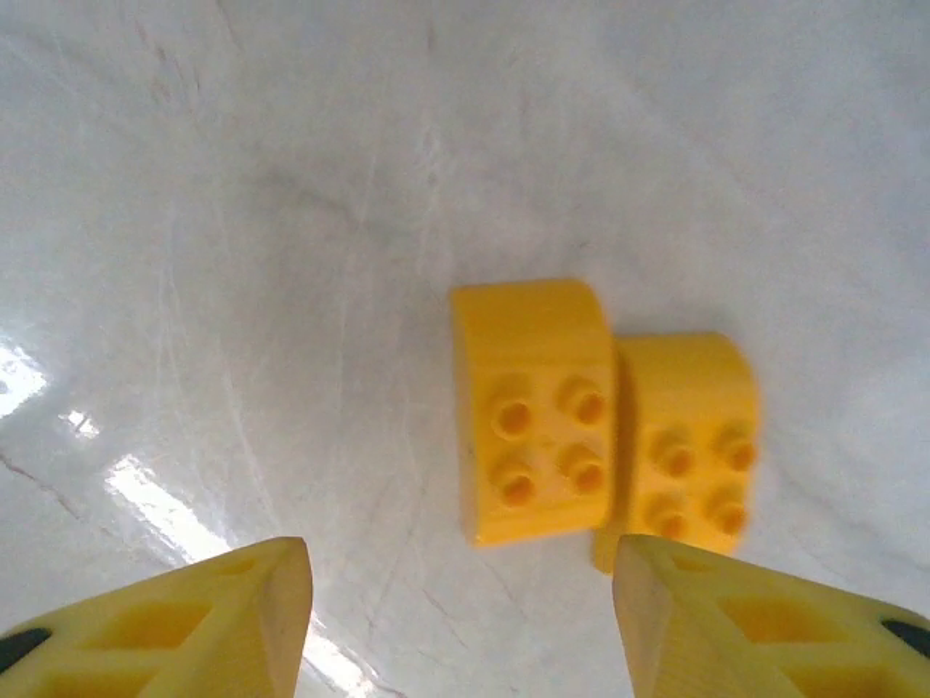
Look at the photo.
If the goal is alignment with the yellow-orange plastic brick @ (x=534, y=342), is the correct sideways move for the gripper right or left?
right
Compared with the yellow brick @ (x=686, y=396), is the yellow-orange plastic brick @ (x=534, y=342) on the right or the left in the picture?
left
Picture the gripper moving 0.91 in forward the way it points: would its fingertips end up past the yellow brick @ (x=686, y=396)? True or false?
false
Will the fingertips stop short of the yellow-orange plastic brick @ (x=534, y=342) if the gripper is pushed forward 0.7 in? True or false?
true
